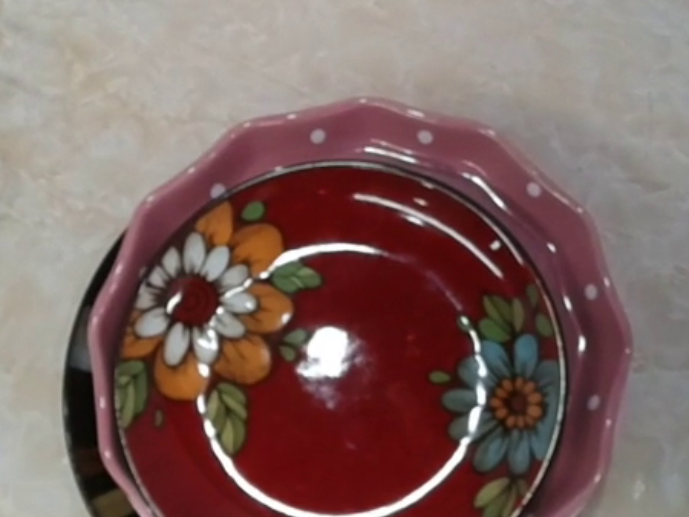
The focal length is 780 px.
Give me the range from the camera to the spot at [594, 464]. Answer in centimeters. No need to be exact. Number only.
25

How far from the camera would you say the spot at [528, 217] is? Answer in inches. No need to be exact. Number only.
12

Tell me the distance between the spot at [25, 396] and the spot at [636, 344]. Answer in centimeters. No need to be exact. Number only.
28

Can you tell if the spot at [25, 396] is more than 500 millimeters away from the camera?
No.

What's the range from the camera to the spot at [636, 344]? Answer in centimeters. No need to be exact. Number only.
34

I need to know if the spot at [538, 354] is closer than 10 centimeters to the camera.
No.

